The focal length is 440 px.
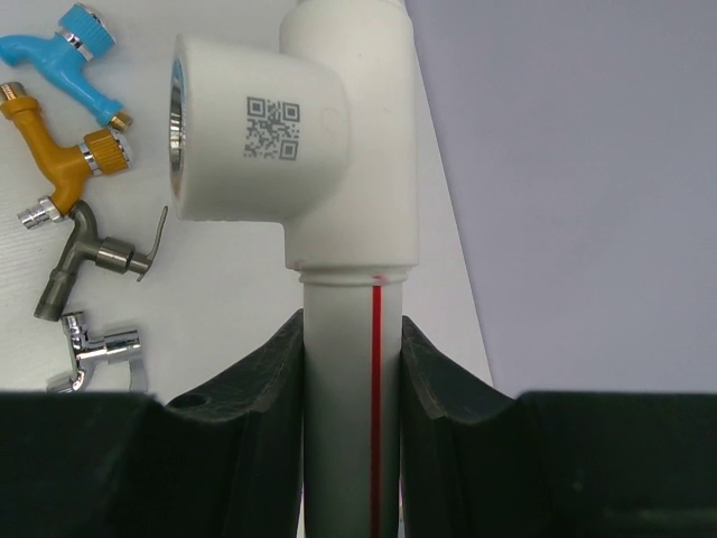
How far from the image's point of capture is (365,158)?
0.318 feet

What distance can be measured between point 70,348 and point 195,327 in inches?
4.42

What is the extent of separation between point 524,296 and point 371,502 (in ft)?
1.888

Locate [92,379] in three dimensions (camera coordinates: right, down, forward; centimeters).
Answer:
(-24.8, 10.3, 40.2)

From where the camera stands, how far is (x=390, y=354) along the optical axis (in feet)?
0.347

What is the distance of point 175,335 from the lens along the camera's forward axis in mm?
447

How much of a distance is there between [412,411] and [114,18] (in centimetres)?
48.6

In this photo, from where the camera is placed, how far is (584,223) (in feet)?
1.726

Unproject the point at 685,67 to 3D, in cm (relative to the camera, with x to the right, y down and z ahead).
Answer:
(29.8, -18.4, 39.8)

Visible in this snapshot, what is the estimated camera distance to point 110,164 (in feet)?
1.260

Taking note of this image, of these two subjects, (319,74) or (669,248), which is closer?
(319,74)

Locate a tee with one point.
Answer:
[258,135]

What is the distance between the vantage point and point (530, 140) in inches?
21.42

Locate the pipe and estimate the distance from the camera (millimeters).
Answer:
(347,392), 105 millimeters

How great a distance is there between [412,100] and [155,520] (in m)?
0.098

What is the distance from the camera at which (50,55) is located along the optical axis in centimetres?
36.4

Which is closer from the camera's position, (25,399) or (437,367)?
(25,399)

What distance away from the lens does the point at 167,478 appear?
0.042 meters

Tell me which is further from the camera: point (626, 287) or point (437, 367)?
point (626, 287)
